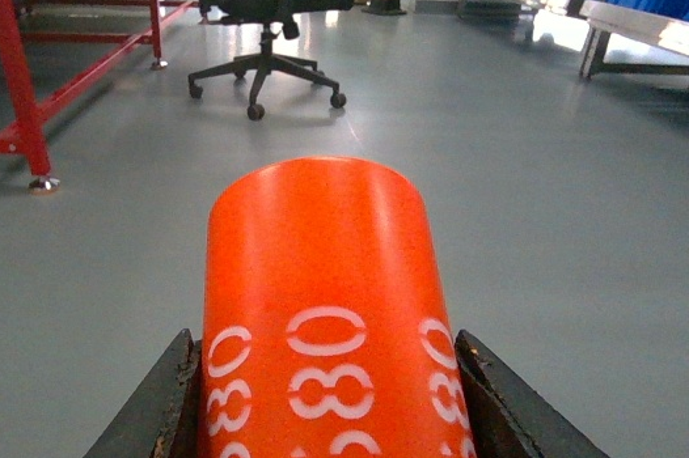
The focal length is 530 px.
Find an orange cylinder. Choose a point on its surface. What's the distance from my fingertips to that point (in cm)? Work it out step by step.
Where the fingertips would meet: at (324, 353), depth: about 10.0 cm
Orange cylinder: at (335, 428), depth: about 7.0 cm
Forward = object depth - fingertip depth = 7.0 - 10.0 = -3.0 cm
Right of the fingertips: about -0.1 cm
Down from the fingertips: about 0.3 cm
Straight-line distance = sqrt(forward^2 + right^2 + down^2) = sqrt((-3.0)^2 + (-0.1)^2 + 0.3^2) = 3.0 cm
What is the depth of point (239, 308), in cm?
8.2
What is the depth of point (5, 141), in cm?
135.1
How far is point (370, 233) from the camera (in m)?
0.086
